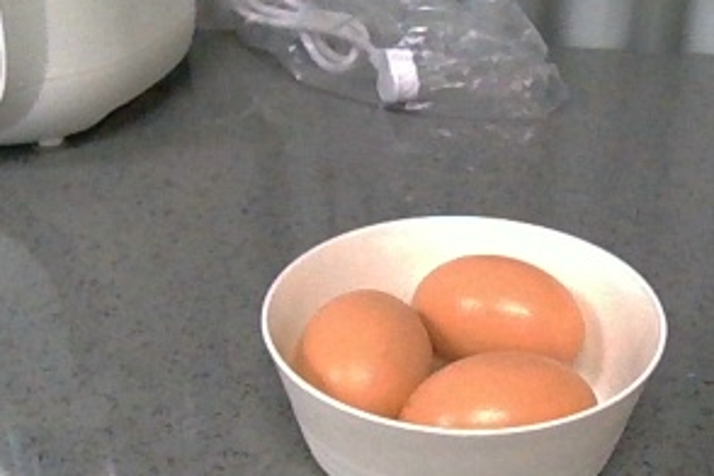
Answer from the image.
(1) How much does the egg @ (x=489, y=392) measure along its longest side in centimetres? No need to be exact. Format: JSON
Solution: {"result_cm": 5}
